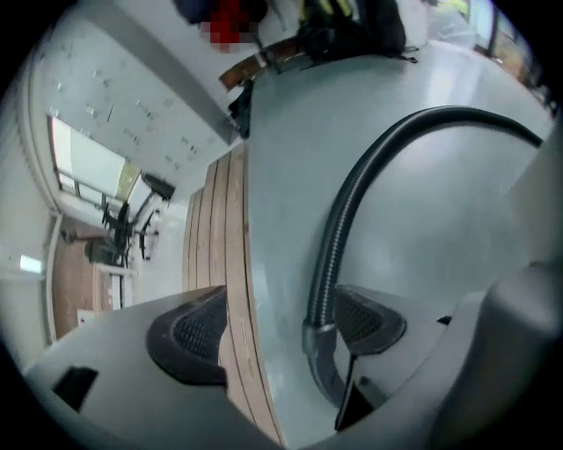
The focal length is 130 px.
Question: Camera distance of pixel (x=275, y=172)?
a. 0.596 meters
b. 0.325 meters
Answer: b. 0.325 meters

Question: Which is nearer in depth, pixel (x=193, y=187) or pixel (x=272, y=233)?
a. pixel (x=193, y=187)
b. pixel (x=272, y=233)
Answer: b. pixel (x=272, y=233)

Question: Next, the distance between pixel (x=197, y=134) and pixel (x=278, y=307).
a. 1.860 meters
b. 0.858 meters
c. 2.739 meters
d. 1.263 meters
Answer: d. 1.263 meters

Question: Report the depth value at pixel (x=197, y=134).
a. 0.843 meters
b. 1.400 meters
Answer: a. 0.843 meters

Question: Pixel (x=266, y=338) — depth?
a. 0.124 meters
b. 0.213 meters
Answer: b. 0.213 meters

